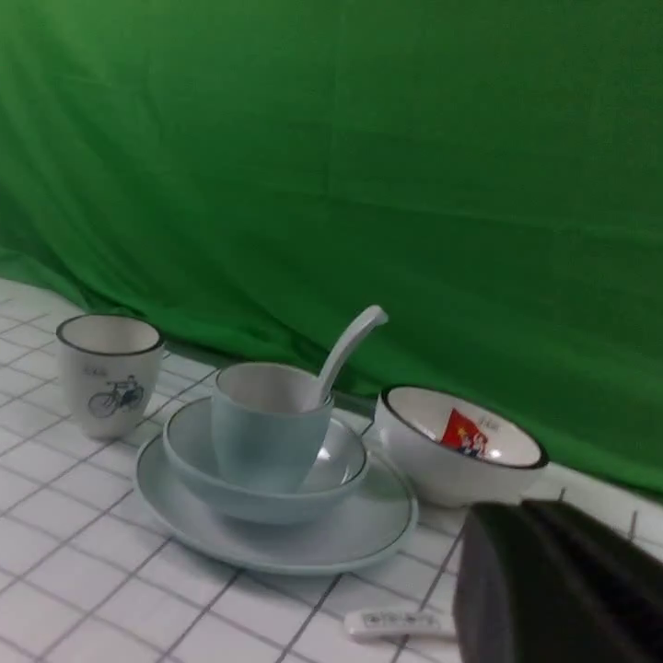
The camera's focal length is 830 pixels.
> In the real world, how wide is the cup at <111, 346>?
Probably around 6.7cm.
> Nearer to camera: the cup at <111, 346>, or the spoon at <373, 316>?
The spoon, I think.
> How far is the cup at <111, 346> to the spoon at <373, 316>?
They're about 21.1cm apart.
